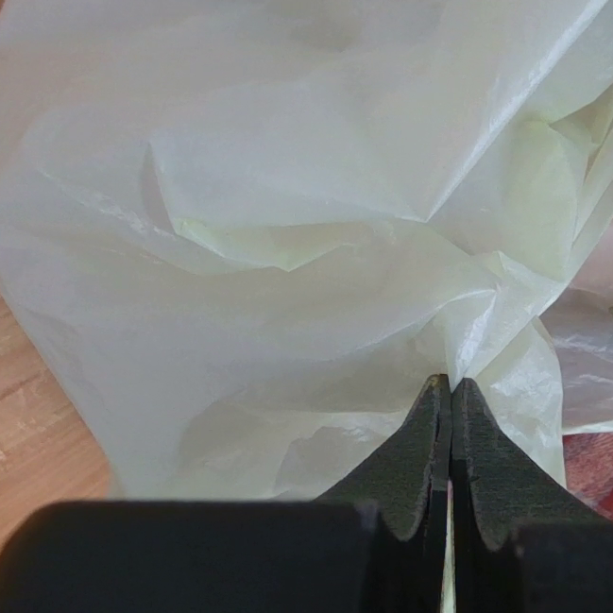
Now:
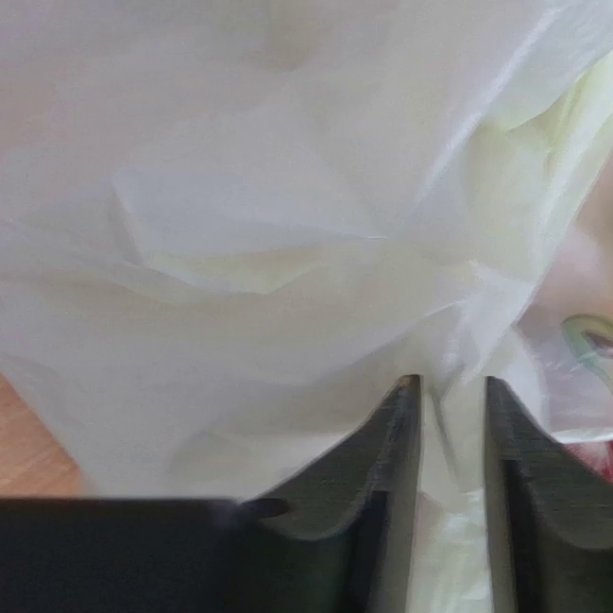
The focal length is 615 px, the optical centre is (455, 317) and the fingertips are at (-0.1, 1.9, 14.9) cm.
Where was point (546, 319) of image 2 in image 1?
[594, 305]
